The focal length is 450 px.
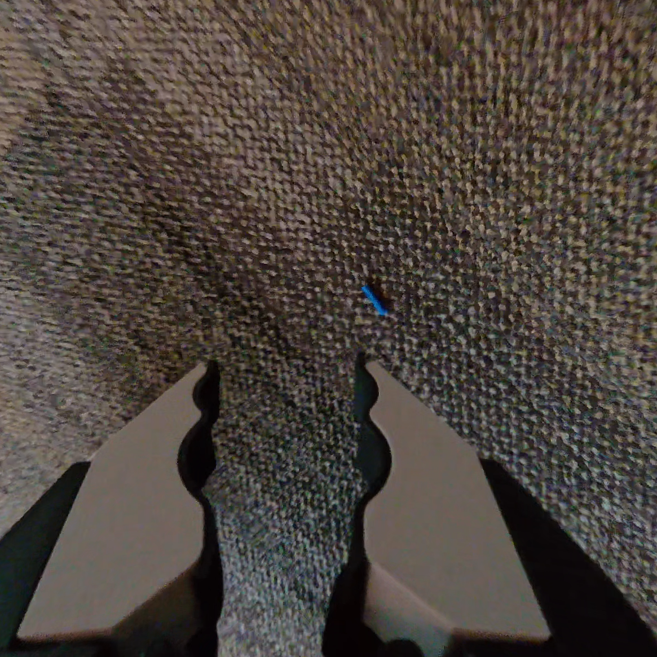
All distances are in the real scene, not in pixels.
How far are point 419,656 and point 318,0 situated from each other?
365 millimetres

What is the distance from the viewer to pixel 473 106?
311 millimetres

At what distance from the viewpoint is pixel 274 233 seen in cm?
34.1

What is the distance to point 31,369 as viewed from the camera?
397 millimetres

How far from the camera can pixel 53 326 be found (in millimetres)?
388

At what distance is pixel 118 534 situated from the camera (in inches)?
2.66

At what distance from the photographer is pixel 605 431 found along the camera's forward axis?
0.307 m

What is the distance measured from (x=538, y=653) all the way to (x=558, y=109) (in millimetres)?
313

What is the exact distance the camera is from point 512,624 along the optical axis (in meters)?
0.059

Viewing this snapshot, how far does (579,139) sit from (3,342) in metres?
0.472

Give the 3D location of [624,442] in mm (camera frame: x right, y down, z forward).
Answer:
(190, 78, 305)

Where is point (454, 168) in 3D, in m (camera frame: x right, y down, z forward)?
(0.075, -0.094, 0.315)

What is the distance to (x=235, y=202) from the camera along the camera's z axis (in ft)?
1.132

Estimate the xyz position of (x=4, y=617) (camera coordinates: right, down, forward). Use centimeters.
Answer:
(-4.5, 4.0, 5.3)

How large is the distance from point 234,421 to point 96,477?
28.8 centimetres

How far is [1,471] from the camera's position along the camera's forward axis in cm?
41.7
